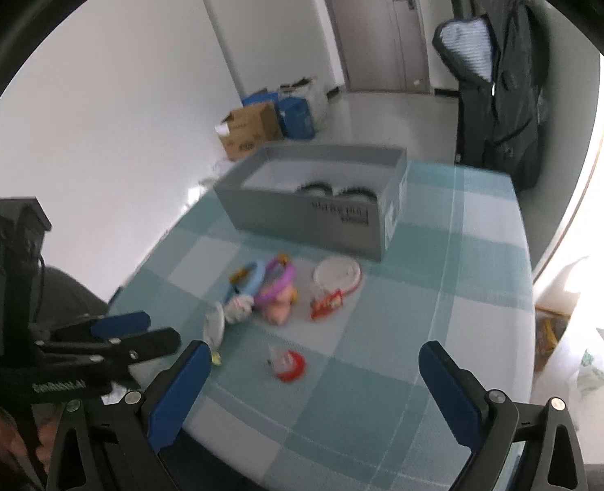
Prompt: How far away from the viewer does the spot at column 121, row 310 sit? Report lengths in metres.
Response: 0.26m

Prompt: How far are the spot at column 162, row 311 and the spot at column 121, row 310 from each other? Report lengths in metres.
Response: 0.08m

Prompt: If you measured from the camera, would the spot at column 255, row 205 or the spot at column 502, row 375 be closer?
Response: The spot at column 502, row 375

